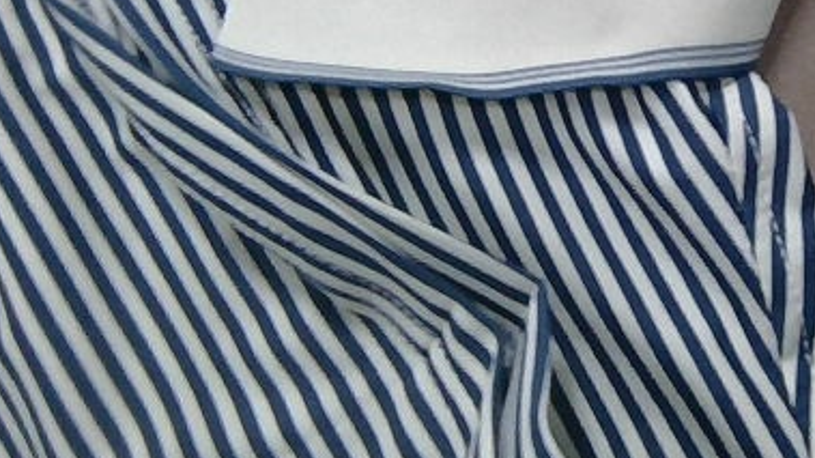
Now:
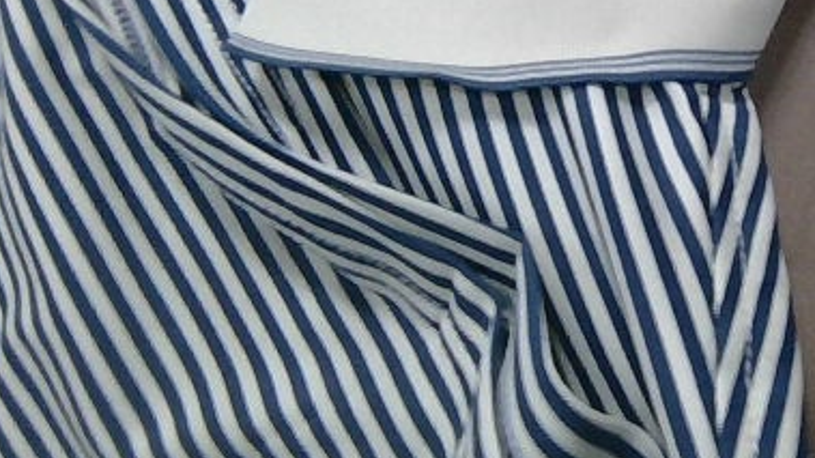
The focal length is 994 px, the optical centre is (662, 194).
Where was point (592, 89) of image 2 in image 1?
[595, 92]
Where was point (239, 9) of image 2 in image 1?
[220, 12]
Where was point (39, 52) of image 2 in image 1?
[1, 63]
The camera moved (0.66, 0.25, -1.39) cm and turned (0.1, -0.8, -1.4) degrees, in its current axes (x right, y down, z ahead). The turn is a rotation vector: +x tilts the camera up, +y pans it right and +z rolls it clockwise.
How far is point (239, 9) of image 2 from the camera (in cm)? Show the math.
In image 1: (220, 12)
Lens distortion: small
Corrected for the turn = (220, 12) rotated by (-0.1, 0.8, 1.4) degrees = (241, 4)
Disparity in y = 4 - 9 = -5 px, too small to triangulate
Depth by eye ≈ 23.0 cm
